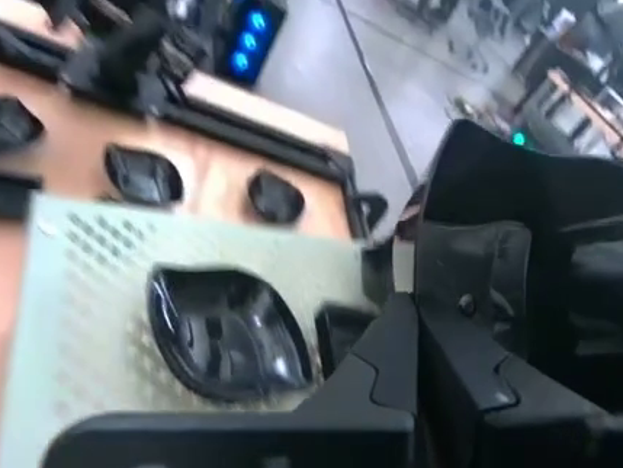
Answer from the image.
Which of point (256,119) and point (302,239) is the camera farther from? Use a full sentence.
Measured from the camera, the farther of point (256,119) and point (302,239) is point (256,119).
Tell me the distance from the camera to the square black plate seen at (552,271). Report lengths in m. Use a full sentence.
The depth of the square black plate seen at (552,271) is 0.139 m.
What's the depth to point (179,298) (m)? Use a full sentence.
From the viewpoint of this photo, point (179,298) is 0.288 m away.
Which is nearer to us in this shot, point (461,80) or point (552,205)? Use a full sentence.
Of point (552,205) and point (461,80), the one nearer the lens is point (552,205).
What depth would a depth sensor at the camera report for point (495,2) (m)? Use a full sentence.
Along the camera's viewing axis, point (495,2) is 4.770 m out.
